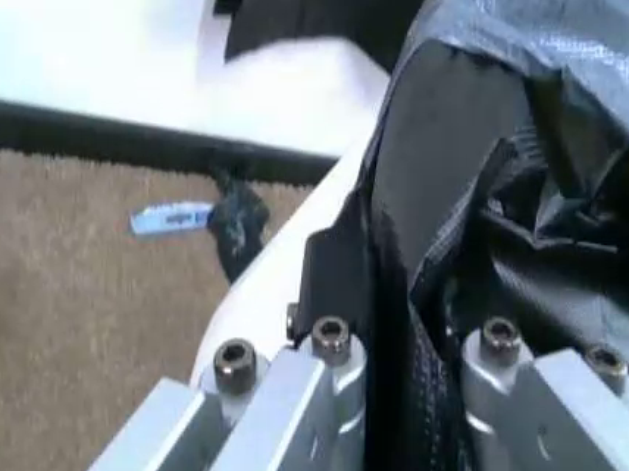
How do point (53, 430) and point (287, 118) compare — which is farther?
point (287, 118)

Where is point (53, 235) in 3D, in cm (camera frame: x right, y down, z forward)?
(-26.0, 0.0, 49.2)

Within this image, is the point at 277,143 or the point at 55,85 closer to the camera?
the point at 55,85

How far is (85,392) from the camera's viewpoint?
45.7 centimetres

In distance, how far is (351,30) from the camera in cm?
46.9

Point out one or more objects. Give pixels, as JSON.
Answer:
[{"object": "film", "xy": [569, 118]}]

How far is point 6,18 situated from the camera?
401mm

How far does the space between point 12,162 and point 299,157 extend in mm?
319

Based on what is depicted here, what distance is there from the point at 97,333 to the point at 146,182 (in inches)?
5.67

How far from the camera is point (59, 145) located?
1.676 feet

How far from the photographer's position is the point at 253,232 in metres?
0.612

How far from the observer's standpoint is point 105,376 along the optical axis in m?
0.471

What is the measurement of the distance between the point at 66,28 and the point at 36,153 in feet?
0.441

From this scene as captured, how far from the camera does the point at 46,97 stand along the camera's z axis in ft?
1.548

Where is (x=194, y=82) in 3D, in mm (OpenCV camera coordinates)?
(-124, -120, 504)

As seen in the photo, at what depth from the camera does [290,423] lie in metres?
0.072

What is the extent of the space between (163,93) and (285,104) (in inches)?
5.35
